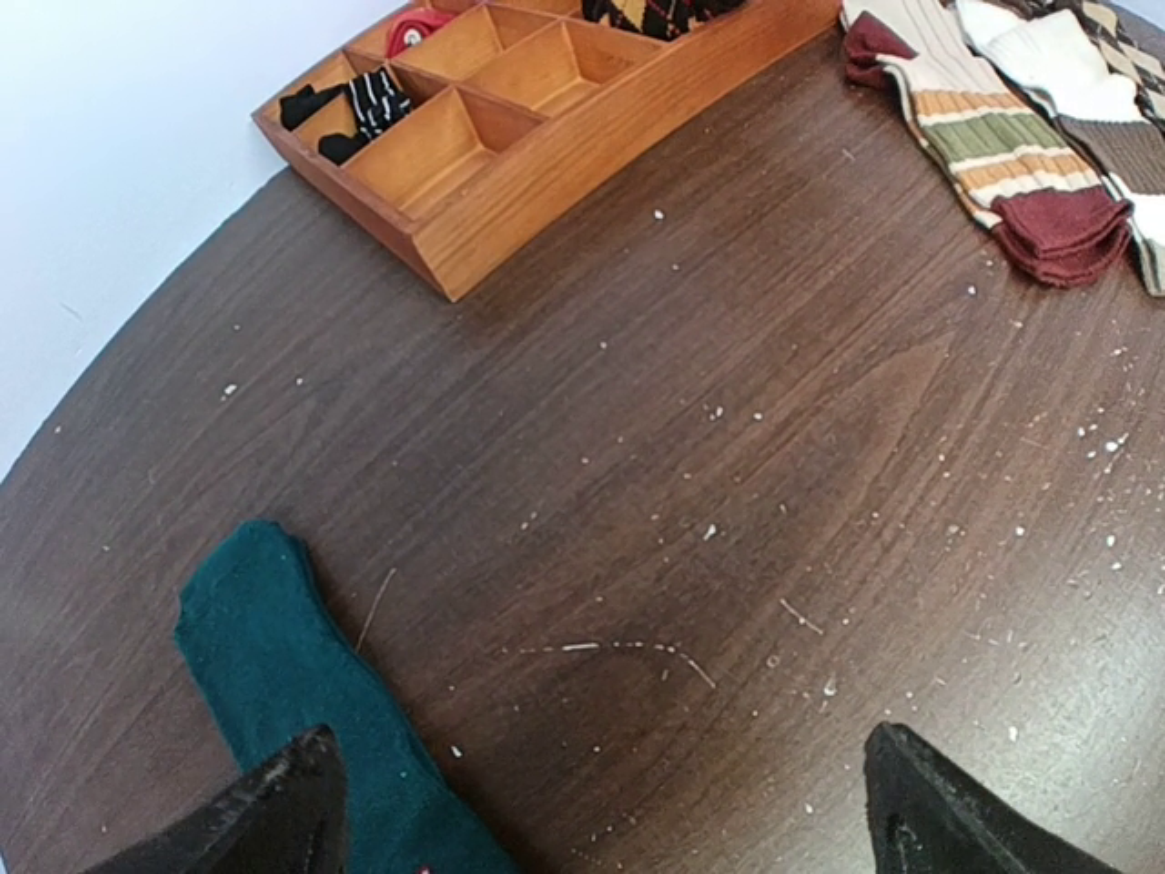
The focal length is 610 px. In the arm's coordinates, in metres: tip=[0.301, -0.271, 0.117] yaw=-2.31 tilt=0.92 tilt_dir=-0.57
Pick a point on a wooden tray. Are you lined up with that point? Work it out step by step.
Wooden tray: pixel (528, 62)
Where the gripper would land if lowered vertically: (676, 753)
Offset right in the image ≈ -0.060 m
Offset up in the image ≈ 0.354 m
Image right, in the arm's axes = (cos(yaw), sin(yaw)) = (cos(-2.31), sin(-2.31)) = (-0.674, -0.739)
Image up, in the arm's axes = (-sin(yaw), cos(yaw)) = (0.739, -0.674)
Move = offset right × image right + offset up × image up = -0.060 × (-0.674, -0.739) + 0.354 × (0.739, -0.674) = (0.302, -0.194) m
Goal = tip + move = (0.301, -0.271) + (0.302, -0.194) = (0.603, -0.465) m
Distance to move = √(0.302² + (-0.194)²) = 0.359 m
Lined up (within 0.02 m)? 0.359 ≥ 0.02, so no
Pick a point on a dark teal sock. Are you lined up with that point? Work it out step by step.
Dark teal sock: pixel (277, 672)
Where the gripper would land if lowered vertically: (676, 753)
Offset right in the image ≈ -0.156 m
Offset up in the image ≈ 0.021 m
Image right, in the arm's axes = (cos(yaw), sin(yaw)) = (cos(-2.31), sin(-2.31)) = (-0.674, -0.739)
Image up, in the arm's axes = (-sin(yaw), cos(yaw)) = (0.739, -0.674)
Move = offset right × image right + offset up × image up = -0.156 × (-0.674, -0.739) + 0.021 × (0.739, -0.674) = (0.121, 0.101) m
Goal = tip + move = (0.301, -0.271) + (0.121, 0.101) = (0.422, -0.170) m
Distance to move = √(0.121² + 0.101²) = 0.158 m
Lined up (within 0.02 m)? 0.158 ≥ 0.02, so no
